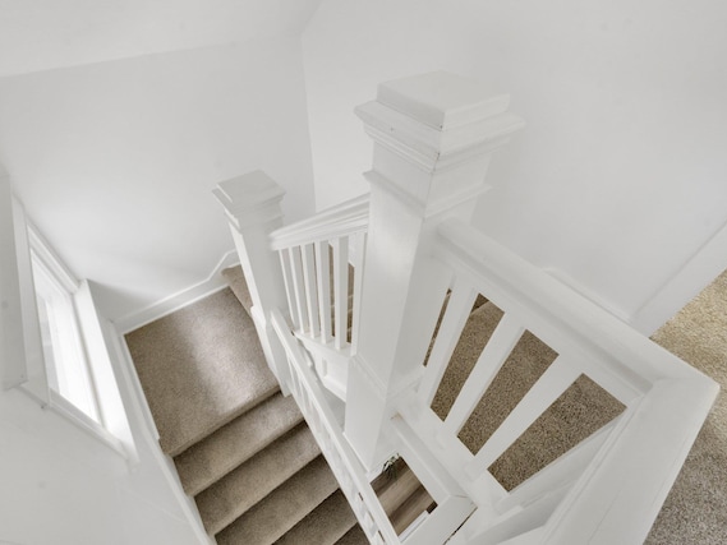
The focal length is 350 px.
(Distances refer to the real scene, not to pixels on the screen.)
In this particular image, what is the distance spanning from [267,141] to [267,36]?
23.3 inches

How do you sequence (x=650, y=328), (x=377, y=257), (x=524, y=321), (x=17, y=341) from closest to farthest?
(x=524, y=321) < (x=377, y=257) < (x=17, y=341) < (x=650, y=328)

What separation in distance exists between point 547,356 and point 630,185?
0.73 m

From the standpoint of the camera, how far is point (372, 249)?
0.74 m

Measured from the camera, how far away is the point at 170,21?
156 centimetres

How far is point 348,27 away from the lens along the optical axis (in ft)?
5.93

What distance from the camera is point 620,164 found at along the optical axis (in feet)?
3.71

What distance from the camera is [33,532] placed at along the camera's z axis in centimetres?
62

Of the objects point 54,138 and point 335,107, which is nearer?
point 54,138

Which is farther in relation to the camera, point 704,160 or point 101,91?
point 101,91

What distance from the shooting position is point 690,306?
1.54 metres

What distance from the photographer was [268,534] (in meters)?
2.16

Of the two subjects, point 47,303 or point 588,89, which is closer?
point 588,89

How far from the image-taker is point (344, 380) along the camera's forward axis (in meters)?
1.45

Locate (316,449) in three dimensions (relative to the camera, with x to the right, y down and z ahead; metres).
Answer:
(-0.31, 1.17, 2.29)

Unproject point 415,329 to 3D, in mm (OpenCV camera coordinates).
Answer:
(120, 133, 813)

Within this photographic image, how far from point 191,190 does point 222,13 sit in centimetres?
99

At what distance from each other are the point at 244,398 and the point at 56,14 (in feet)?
6.39

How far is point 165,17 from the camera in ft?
5.00

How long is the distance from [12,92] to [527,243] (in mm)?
2282

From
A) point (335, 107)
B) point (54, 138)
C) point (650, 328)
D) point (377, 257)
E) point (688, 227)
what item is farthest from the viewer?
point (335, 107)

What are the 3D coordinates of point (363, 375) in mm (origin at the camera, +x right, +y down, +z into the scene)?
(-1, 301, 1018)

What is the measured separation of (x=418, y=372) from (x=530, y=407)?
0.38 m
